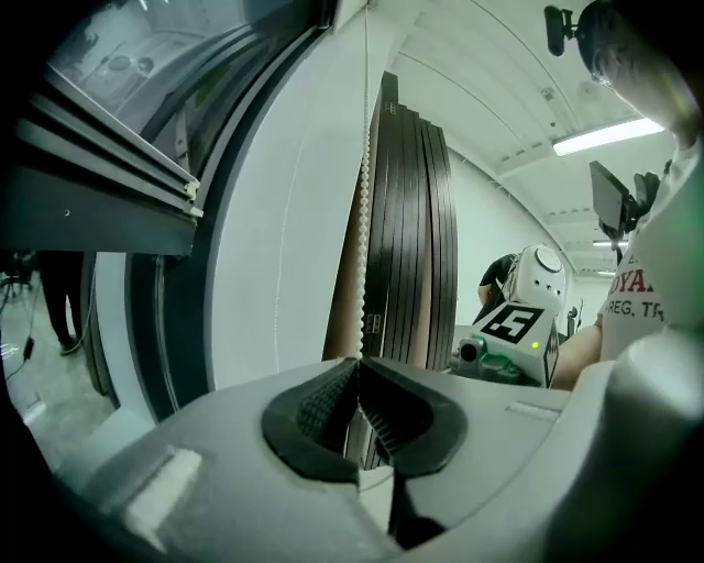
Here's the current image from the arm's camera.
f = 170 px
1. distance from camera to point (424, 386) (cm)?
6.4 centimeters
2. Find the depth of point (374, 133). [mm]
379 millimeters
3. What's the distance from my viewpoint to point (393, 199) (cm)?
41.5 centimeters
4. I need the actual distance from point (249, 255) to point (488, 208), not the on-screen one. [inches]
106.2 inches
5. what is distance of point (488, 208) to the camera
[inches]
70.2 inches
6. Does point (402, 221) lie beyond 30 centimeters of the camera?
Yes
